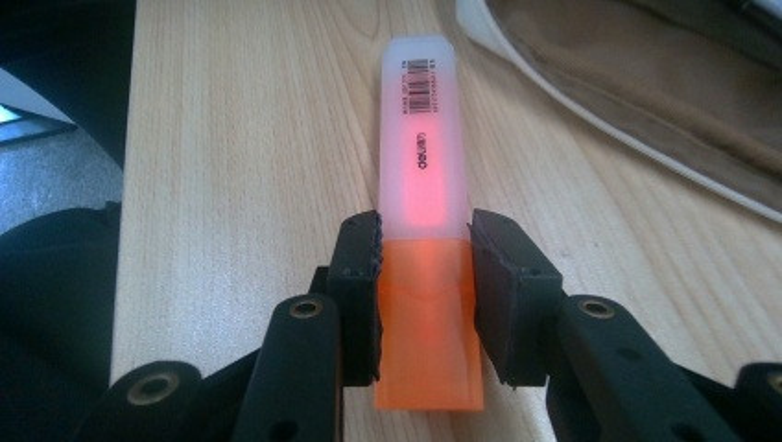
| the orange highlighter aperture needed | 19 millimeters |
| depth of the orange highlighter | 75 millimeters |
